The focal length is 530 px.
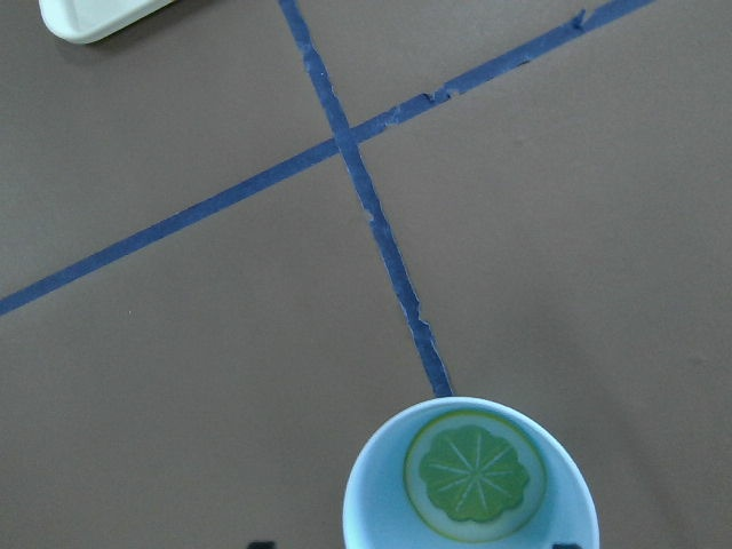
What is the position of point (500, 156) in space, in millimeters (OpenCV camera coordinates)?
(65, -57, 260)

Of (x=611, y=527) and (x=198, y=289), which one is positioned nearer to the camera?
(x=611, y=527)

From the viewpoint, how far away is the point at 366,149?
0.916 feet

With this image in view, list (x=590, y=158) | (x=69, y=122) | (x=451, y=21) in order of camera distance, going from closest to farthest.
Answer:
(x=590, y=158)
(x=451, y=21)
(x=69, y=122)

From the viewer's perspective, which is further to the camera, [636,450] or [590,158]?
[590,158]

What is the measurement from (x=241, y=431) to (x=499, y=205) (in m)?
0.174

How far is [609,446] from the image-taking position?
230mm

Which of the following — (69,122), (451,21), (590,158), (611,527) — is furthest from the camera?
(69,122)

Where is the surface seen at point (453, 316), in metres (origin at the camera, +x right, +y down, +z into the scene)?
(0.041, 0.021, 0.255)

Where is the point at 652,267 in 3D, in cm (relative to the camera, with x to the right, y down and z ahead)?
(12.7, -0.3, 23.6)

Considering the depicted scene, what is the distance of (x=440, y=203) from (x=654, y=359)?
0.120 meters

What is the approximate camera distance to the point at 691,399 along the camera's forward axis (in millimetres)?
224

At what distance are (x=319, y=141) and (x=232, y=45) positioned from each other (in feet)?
0.280

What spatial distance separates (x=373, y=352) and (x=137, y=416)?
0.138 meters

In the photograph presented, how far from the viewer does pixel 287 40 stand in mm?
301

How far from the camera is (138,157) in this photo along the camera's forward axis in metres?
0.315

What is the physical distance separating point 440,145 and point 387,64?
0.056 metres

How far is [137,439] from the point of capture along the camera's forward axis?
0.945ft

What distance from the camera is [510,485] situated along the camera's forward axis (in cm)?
23.2

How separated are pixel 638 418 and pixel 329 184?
0.602ft

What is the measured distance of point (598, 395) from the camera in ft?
0.767

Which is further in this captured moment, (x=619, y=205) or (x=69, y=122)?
(x=69, y=122)

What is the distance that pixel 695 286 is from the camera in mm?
230
